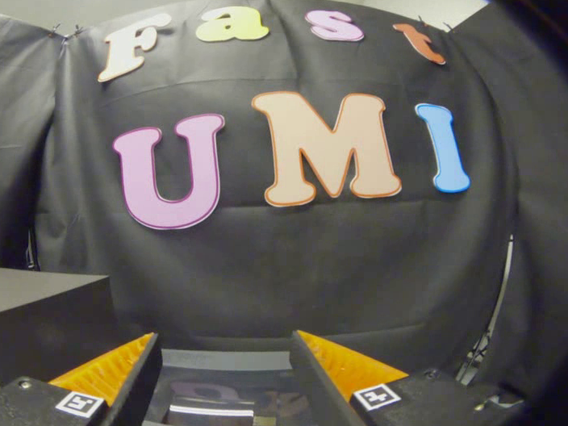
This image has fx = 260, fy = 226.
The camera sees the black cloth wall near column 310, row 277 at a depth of 460 millimeters.
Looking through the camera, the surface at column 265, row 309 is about 453 millimeters away.
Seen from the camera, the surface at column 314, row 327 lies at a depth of 459 millimeters.
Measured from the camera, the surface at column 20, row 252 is 405 millimeters away.
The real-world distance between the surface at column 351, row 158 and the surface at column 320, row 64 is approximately 237 millimeters.
